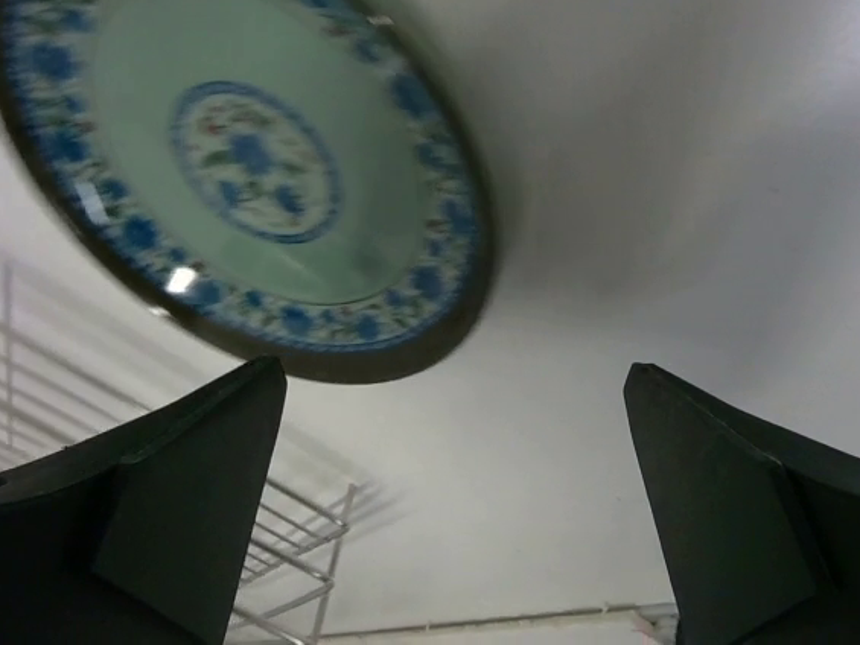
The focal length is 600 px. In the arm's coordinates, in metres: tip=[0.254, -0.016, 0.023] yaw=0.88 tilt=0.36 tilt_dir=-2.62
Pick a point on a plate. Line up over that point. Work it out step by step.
Plate: pixel (235, 131)
Where the gripper would land: (490, 288)
Error right in the picture ≈ -0.078 m
Error up in the picture ≈ 0.035 m
Picture right, in the arm's axes = (cos(yaw), sin(yaw)) = (cos(0.88), sin(0.88)) = (0.637, 0.771)
Picture up, in the arm's axes = (-sin(yaw), cos(yaw)) = (-0.771, 0.637)
Move = error right × picture right + error up × picture up = -0.078 × (0.637, 0.771) + 0.035 × (-0.771, 0.637) = (-0.077, -0.038) m
Target = tip + move = (0.254, -0.016) + (-0.077, -0.038) = (0.177, -0.054) m
Distance to move = √((-0.077)² + (-0.038)²) = 0.086 m
Already lined up (within 0.02 m)? 0.086 ≥ 0.02, so no
